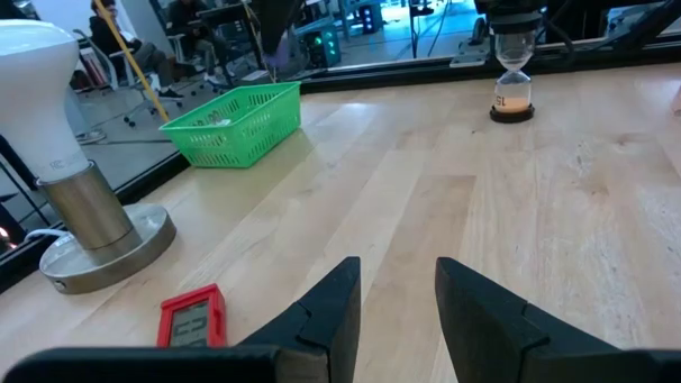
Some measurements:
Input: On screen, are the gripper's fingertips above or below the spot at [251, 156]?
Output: Below.
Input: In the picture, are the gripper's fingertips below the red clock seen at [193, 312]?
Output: No.
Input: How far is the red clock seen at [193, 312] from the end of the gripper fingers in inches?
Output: Approx. 6.2 inches.
